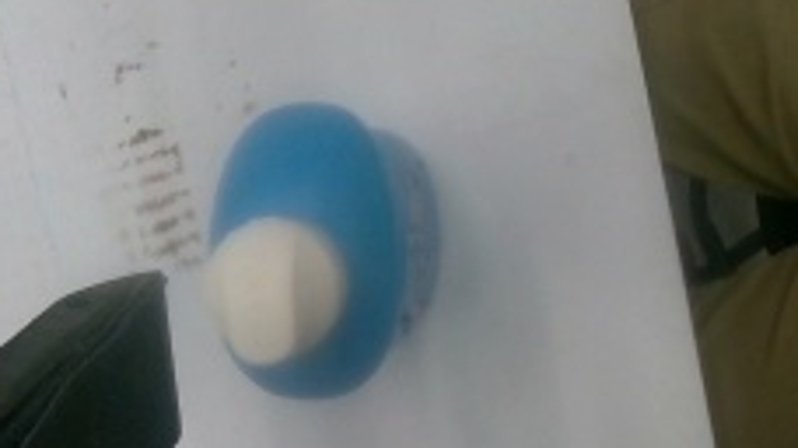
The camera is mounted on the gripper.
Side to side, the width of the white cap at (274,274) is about 3.2 cm.
